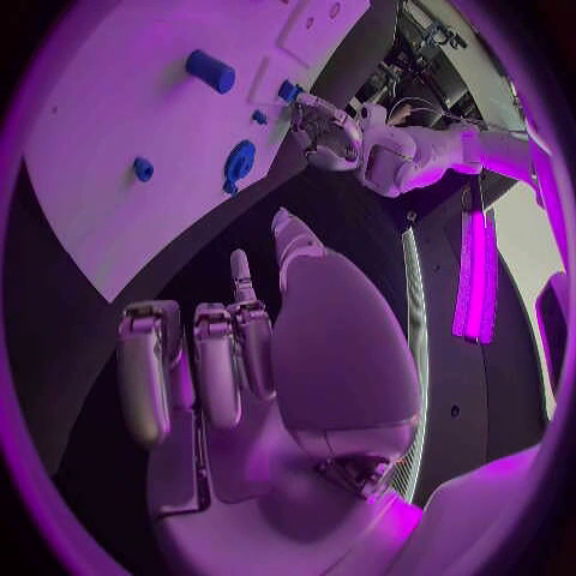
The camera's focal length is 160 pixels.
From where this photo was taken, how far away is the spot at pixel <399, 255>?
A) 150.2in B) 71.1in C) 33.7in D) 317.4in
B
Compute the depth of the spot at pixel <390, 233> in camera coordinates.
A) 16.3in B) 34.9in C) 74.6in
C
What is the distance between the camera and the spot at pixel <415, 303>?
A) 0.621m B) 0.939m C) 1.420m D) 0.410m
C
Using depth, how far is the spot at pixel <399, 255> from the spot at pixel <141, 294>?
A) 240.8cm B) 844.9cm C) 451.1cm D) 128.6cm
A
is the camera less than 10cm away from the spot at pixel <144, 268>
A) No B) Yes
A
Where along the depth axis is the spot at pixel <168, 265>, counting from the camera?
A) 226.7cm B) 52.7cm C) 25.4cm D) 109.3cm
C
